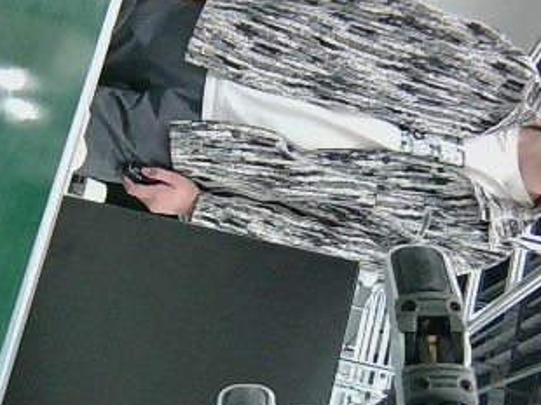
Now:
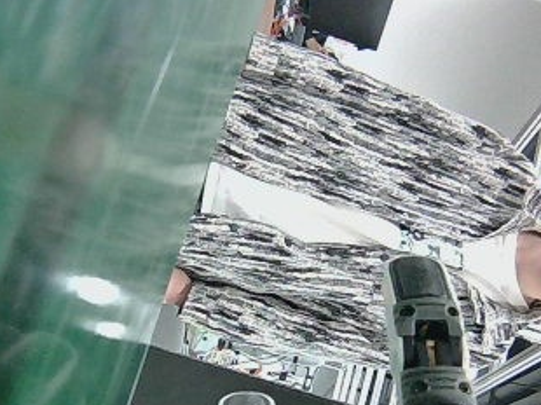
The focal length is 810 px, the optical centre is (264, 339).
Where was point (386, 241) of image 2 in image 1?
[387, 142]
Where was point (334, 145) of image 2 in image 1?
[329, 50]
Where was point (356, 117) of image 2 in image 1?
[350, 21]
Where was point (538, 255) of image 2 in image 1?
[539, 149]
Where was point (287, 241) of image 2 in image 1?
[289, 147]
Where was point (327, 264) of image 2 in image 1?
[330, 168]
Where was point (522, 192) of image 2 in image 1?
[521, 87]
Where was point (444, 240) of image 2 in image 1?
[444, 138]
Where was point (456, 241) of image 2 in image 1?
[457, 139]
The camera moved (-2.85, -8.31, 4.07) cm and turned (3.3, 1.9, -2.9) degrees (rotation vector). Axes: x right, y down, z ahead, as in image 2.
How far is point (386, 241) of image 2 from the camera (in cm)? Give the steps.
In image 1: (387, 142)
Lens distortion: small
Without the rotation = (387, 142) rotated by (-3.3, -1.9, 2.9) degrees = (367, 197)
Disparity in y = 197 - 241 = -44 px
Pixels from centre = 197 - 339 = -142 px
Depth = (focal length * move down - pixels from centre * move ahead) / disparity = (810 * (-8.31) - (-142) * 4.07) / (-44) = (-6731.1 - (-577.94)) / (-44) = -6153.16 / (-44) = 139.8 cm
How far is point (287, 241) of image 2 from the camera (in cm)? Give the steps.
In image 1: (289, 147)
Lens distortion: small
Without the rotation = (289, 147) rotated by (-3.3, -1.9, 2.9) degrees = (270, 197)
Disparity in y = 197 - 241 = -44 px
Pixels from centre = 197 - 339 = -142 px
Depth = (focal length * move down - pixels from centre * move ahead) / disparity = (810 * (-8.31) - (-142) * 4.07) / (-44) = (-6731.1 - (-577.94)) / (-44) = -6153.16 / (-44) = 139.8 cm
